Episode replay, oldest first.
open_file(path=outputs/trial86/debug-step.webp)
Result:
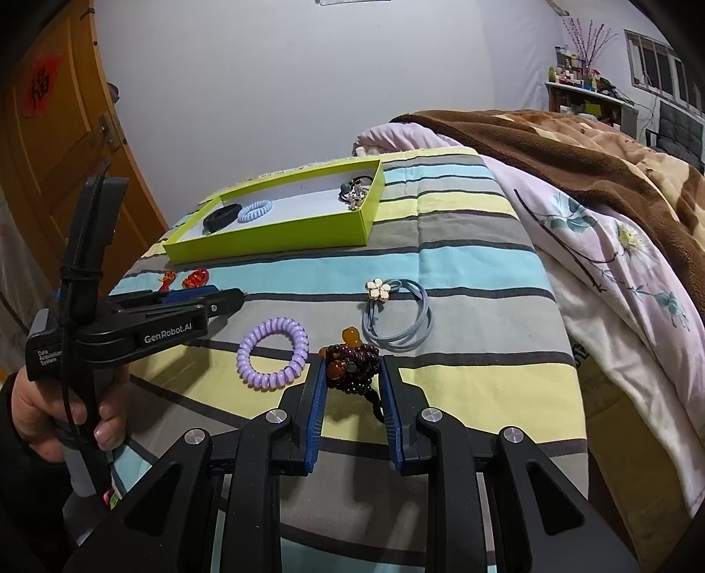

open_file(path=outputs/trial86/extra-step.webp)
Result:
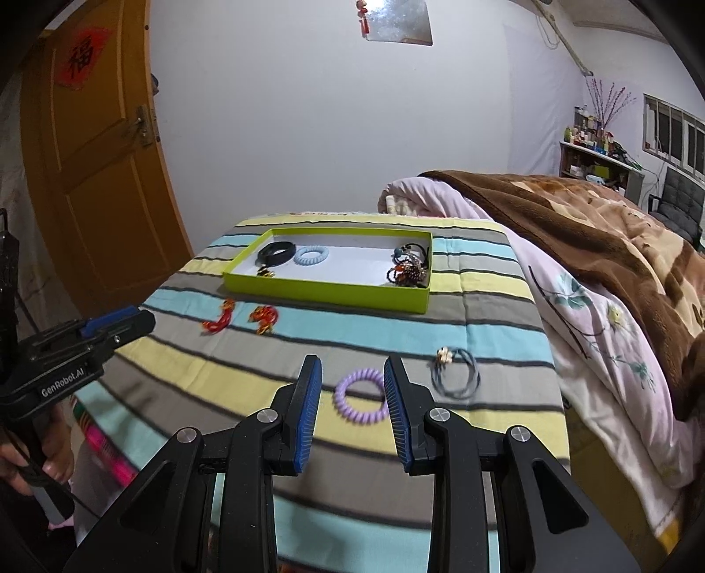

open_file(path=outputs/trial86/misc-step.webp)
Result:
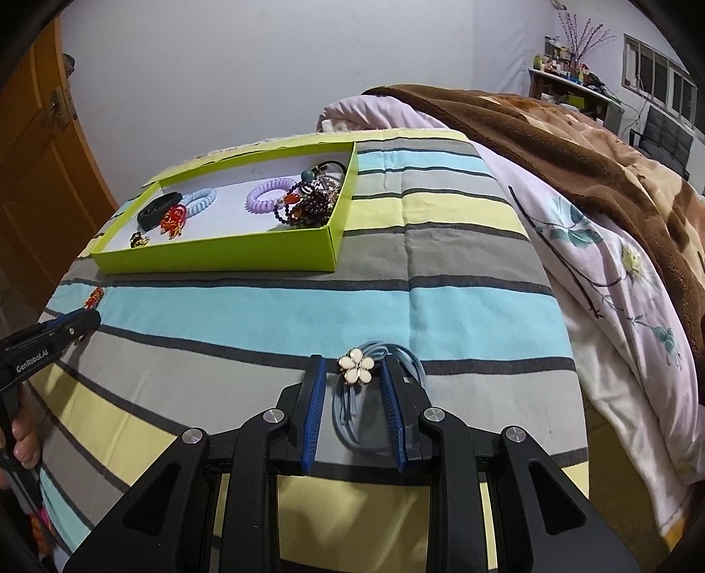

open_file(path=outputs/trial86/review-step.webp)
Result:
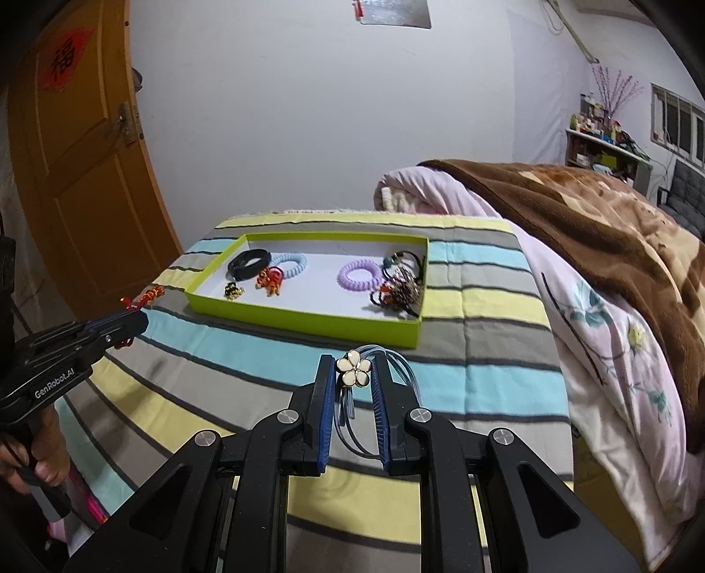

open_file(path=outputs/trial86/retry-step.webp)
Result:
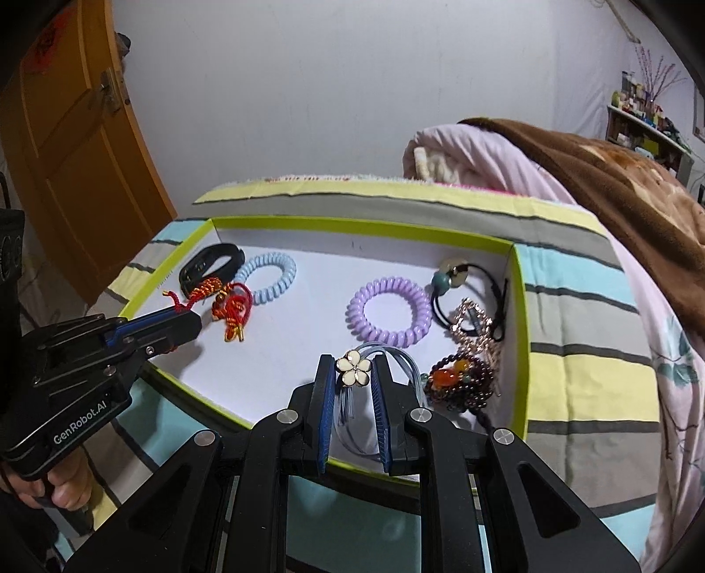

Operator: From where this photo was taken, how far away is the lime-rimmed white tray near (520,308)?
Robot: 0.126 m
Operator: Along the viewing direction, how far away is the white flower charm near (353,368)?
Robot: 0.114 m
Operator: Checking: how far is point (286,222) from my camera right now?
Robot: 0.218 m
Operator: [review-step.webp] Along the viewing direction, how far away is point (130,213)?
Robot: 0.810 m
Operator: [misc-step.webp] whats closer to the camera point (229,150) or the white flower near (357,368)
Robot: the white flower near (357,368)
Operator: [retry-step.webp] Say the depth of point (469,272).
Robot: 0.179 m
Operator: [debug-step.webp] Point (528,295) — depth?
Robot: 0.150 m
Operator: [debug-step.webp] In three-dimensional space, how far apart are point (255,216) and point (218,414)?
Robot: 0.267 m
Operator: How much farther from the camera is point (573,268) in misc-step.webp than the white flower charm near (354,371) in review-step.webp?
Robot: 0.120 m
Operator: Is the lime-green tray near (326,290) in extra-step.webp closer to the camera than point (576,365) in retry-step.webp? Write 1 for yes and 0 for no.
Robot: 0
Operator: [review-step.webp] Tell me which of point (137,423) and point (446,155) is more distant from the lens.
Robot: point (446,155)
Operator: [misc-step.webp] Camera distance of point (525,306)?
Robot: 0.133 m
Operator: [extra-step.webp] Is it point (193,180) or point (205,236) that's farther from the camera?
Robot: point (205,236)
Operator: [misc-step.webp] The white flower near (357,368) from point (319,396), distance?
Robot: 0.024 m
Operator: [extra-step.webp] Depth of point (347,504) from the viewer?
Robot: 0.146 m
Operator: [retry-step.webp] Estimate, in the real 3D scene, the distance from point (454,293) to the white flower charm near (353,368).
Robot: 0.096 m
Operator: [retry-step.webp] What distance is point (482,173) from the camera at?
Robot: 0.405 m
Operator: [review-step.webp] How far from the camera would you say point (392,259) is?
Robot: 0.332 m
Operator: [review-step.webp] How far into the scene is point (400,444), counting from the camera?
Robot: 0.066 m
